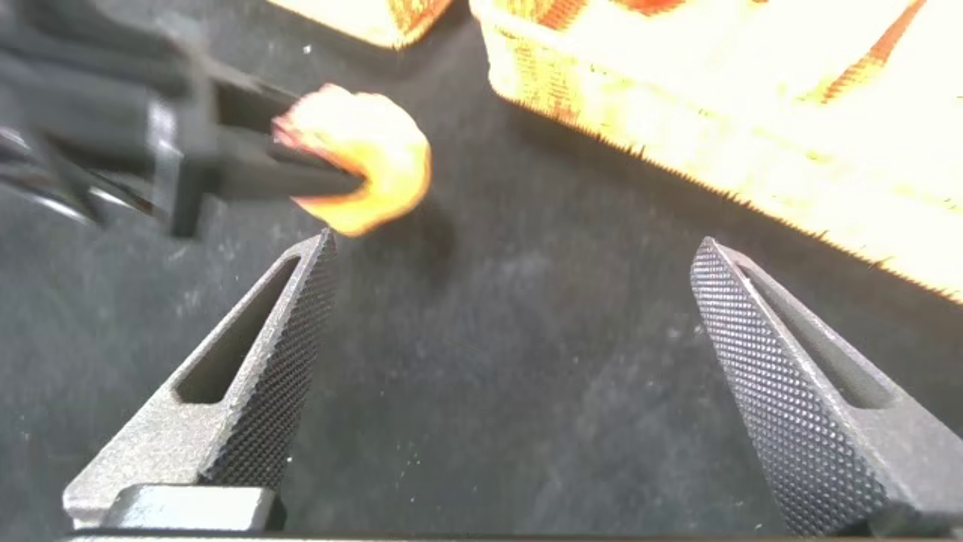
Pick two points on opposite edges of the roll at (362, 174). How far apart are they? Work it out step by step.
Real size ≈ 7.6 cm
Edge pixels: (320, 89), (386, 221)
Apparent size = √((386 - 320)² + (221 - 89)²) = 148 px
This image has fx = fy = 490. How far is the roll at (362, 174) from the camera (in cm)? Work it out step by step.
Depth = focal length · real size / apparent size = 490 · 7.6 / 148 = 25.2 cm
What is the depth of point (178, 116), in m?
0.185
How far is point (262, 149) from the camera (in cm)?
21.5
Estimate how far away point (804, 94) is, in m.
0.291
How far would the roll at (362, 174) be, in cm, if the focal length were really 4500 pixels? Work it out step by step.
Depth = focal length · real size / apparent size = 4500 · 7.6 / 148 = 231.1 cm
